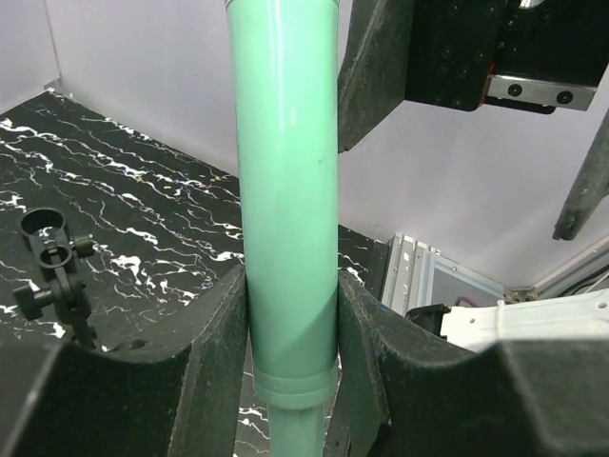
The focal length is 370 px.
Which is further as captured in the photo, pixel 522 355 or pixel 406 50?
pixel 406 50

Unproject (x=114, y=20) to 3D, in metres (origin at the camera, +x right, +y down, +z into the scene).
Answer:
(-0.308, -0.355, 0.619)

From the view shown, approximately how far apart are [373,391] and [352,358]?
0.025 m

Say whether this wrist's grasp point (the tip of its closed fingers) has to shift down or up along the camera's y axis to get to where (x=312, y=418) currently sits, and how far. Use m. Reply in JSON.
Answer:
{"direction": "down", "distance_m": 0.049}

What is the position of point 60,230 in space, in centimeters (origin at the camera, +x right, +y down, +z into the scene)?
(-16.0, -0.1, 24.9)

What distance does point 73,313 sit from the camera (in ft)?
0.789

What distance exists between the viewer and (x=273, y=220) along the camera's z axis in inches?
4.51

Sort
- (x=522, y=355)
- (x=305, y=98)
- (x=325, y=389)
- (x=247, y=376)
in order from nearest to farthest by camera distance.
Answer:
(x=522, y=355) < (x=305, y=98) < (x=325, y=389) < (x=247, y=376)

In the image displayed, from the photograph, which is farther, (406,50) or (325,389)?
(406,50)

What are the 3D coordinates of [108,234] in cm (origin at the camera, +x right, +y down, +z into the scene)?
(-28.7, 0.5, 56.1)

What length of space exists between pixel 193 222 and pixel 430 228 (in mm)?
437

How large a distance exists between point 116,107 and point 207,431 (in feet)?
2.586

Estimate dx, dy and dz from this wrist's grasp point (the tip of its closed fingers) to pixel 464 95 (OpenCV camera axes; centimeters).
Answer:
(8.3, -8.4, 2.9)

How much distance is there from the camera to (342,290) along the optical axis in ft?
0.397

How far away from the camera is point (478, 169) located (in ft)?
1.944

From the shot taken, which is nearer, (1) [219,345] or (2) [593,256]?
(1) [219,345]

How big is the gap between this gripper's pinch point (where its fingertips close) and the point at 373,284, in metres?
0.529

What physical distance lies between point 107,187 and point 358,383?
630 mm

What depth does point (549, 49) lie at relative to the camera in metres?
0.160

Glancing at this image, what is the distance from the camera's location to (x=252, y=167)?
0.115m

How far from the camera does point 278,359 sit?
12.4 cm

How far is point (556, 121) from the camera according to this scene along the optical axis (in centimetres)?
50.7

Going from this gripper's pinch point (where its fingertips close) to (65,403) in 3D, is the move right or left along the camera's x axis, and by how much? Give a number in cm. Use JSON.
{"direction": "left", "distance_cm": 2.0}

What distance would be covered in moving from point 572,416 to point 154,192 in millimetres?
667

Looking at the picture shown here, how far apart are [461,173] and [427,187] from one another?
6.1cm

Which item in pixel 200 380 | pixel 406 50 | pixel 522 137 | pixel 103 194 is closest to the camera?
pixel 200 380

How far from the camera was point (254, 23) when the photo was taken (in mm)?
104
